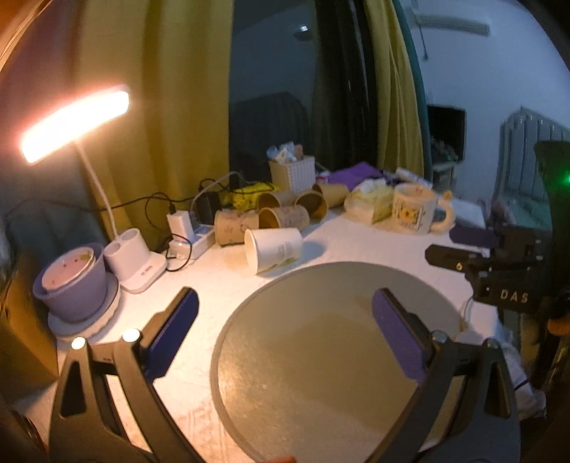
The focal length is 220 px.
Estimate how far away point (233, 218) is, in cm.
41.1
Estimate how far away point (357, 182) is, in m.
0.613
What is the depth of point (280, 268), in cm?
35.7
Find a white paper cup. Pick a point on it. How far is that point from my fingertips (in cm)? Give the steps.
Where the fingertips would meet: at (283, 287), depth: about 13.1 cm
White paper cup: at (270, 248), depth: about 32.3 cm
Ahead = object depth - fingertip depth = 32.3 - 13.1 = 19.2 cm
Right of the fingertips: about -1.9 cm
Down from the fingertips: about -0.8 cm
Total distance = sqrt(ahead^2 + right^2 + down^2) = sqrt(19.2^2 + (-1.9)^2 + (-0.8)^2) = 19.3 cm
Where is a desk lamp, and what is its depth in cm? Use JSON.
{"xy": [135, 266], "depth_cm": 33.6}
